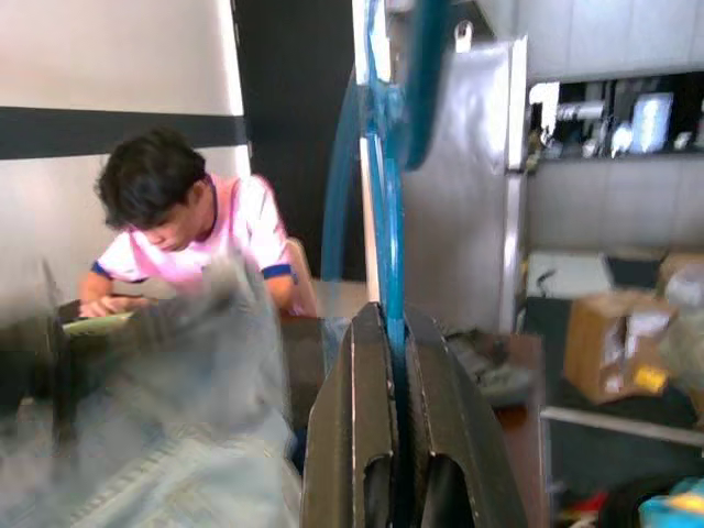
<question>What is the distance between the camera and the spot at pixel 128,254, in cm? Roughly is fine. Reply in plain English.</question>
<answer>Relative to the camera, the spot at pixel 128,254 sits at a depth of 110 cm.</answer>
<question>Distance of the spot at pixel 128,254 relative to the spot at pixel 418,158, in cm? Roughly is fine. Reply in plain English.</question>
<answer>Measured in 3D, the distance from the spot at pixel 418,158 to the spot at pixel 128,254 is 116 cm.</answer>
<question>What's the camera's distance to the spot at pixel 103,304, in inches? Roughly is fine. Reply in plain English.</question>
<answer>The spot at pixel 103,304 has a depth from the camera of 38 in.</answer>
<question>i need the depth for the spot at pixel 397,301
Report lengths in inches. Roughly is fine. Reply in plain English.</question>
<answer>From the viewpoint of this photo, the spot at pixel 397,301 is 4 in away.</answer>
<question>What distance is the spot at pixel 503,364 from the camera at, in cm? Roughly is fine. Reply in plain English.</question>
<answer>The distance between the lens and the spot at pixel 503,364 is 61 cm.</answer>
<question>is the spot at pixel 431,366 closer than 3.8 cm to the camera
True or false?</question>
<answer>false</answer>
